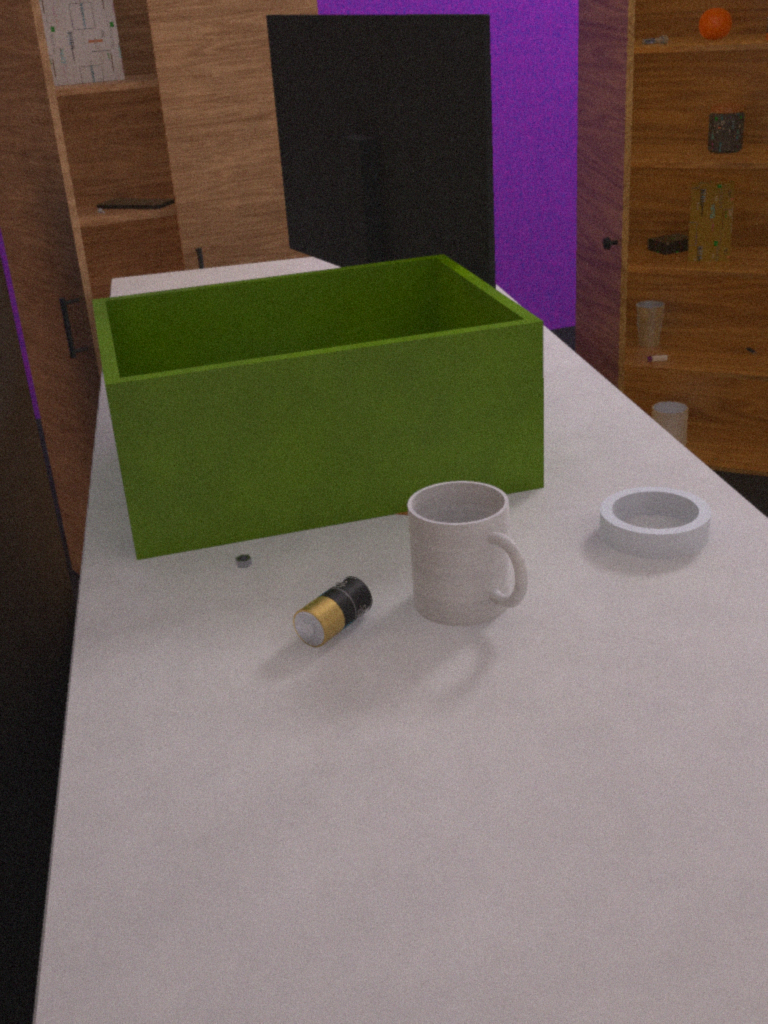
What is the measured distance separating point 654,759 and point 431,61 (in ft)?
2.854

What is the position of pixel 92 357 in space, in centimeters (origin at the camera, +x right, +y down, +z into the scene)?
(-53.2, -28.2, 206.4)

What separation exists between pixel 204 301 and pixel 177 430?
29.6 cm

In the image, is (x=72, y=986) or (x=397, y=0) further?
(x=397, y=0)

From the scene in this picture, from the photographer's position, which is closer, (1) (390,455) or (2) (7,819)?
(1) (390,455)

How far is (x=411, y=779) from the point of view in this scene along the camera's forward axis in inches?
28.89

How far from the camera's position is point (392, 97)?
1.368 metres

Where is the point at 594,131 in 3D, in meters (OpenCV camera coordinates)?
(0.459, -0.830, 2.465)

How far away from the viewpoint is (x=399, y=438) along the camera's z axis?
1.056 metres

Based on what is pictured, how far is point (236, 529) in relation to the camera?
105.0cm

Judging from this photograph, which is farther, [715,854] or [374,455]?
[374,455]

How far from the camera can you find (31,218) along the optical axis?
6.792 ft

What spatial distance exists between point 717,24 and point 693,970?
235.3 centimetres

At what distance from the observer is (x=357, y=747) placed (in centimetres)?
76.8

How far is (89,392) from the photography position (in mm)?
2128

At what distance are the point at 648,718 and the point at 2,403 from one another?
1.326 metres

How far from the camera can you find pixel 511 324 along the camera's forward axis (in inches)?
41.06

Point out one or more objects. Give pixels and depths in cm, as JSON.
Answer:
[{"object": "monitor", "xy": [386, 136], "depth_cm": 140.4}]
